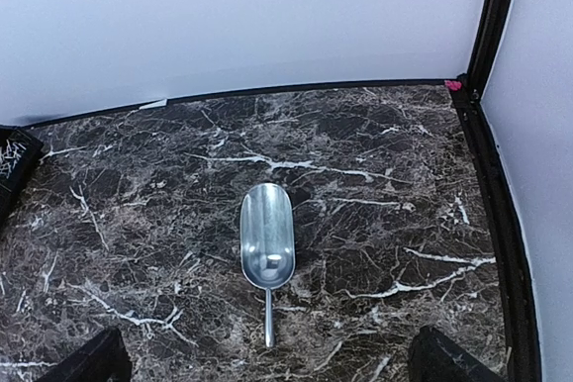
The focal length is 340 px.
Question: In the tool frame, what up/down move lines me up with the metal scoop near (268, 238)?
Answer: Move the gripper 12 centimeters down.

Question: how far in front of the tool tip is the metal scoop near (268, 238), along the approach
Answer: The metal scoop is 23 centimeters ahead.

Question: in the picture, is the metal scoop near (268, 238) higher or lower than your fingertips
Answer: The metal scoop near (268, 238) is higher in the picture.

